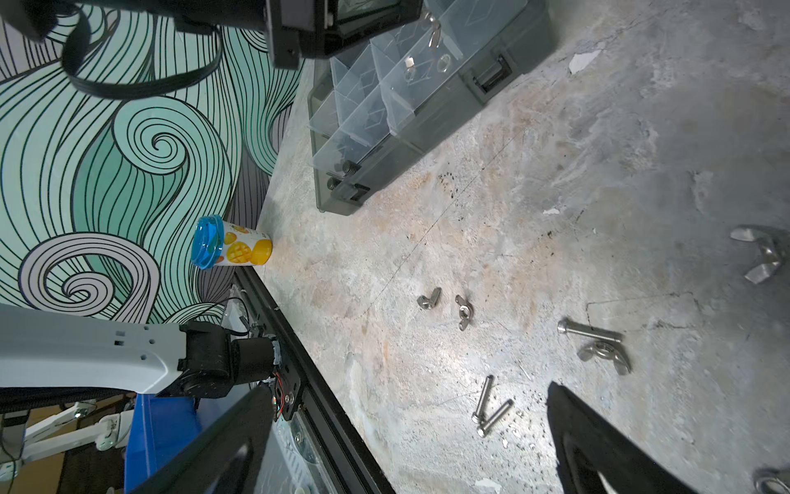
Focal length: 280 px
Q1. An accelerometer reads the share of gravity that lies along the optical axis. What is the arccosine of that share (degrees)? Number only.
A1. 45

